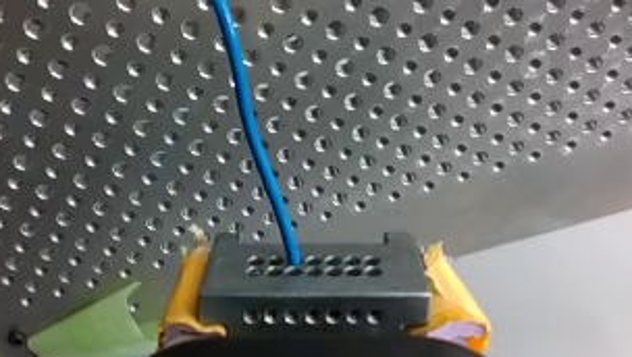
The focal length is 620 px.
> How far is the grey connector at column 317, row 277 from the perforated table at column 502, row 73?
22.9 centimetres
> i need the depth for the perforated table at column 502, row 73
31.2 centimetres
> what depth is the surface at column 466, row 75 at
30.9 centimetres
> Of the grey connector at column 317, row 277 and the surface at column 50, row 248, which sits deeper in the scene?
the surface at column 50, row 248
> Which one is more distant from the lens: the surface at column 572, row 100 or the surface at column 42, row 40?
the surface at column 572, row 100
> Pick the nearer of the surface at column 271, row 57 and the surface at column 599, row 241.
the surface at column 271, row 57
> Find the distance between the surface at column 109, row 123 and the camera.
29.3 centimetres
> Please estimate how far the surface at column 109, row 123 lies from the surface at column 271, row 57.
8.3 centimetres
